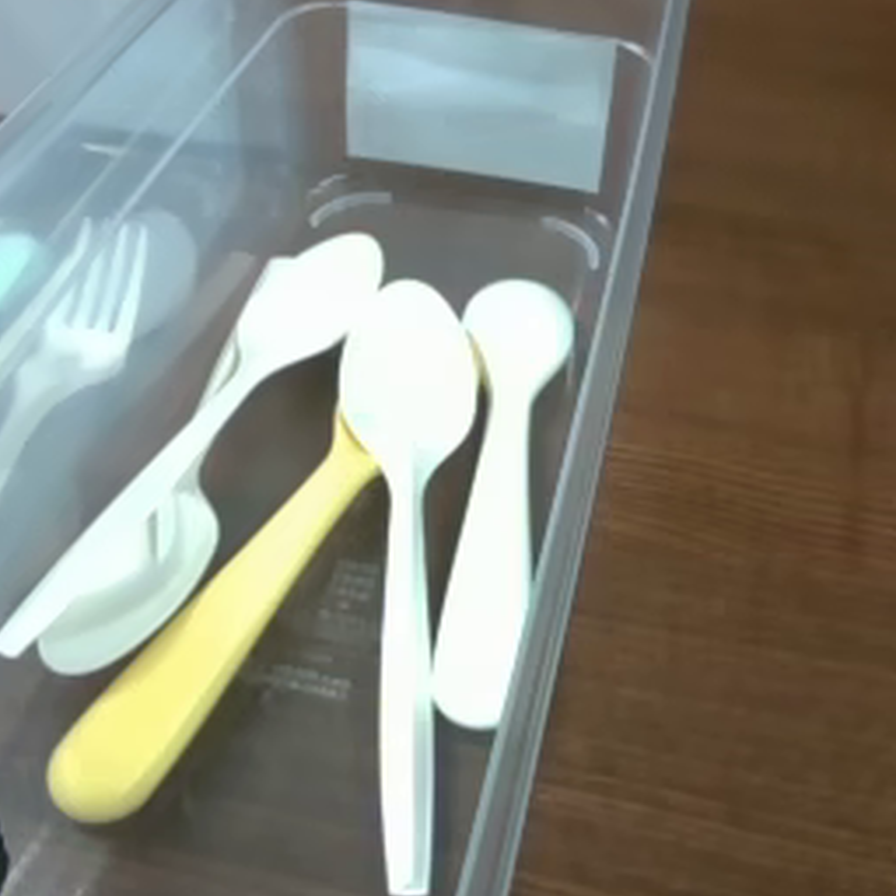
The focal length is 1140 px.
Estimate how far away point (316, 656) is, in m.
0.265
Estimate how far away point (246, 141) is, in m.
0.376
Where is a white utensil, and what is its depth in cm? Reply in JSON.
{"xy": [512, 316], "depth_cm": 34.8}
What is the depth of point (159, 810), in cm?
23.8
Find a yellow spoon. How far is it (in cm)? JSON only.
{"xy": [131, 733], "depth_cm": 23.1}
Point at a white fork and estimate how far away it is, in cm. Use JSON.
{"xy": [85, 330], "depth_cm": 32.9}
